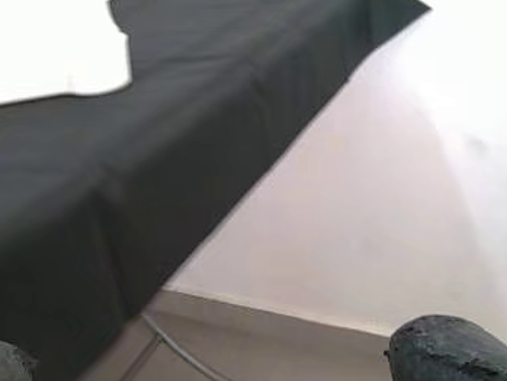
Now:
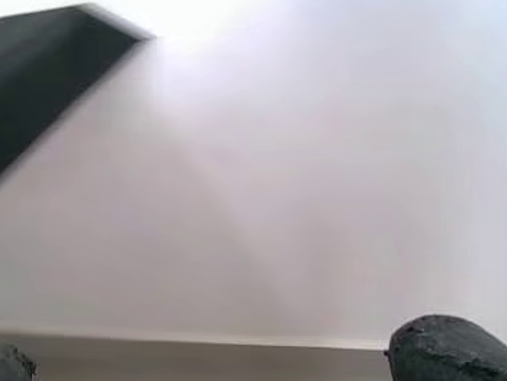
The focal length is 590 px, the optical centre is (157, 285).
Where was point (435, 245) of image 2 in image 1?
out of view
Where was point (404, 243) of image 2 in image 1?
out of view
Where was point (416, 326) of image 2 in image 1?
on the gripper
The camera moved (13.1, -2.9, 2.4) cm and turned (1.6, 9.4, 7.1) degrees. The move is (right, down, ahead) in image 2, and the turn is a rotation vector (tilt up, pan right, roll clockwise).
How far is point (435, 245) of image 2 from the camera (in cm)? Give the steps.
Same point in image 1: out of view, so can't triangulate
Depth by eye ≈ 81.6 cm
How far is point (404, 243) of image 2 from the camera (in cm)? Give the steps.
Same point in image 1: out of view, so can't triangulate
Depth by eye ≈ 82.7 cm
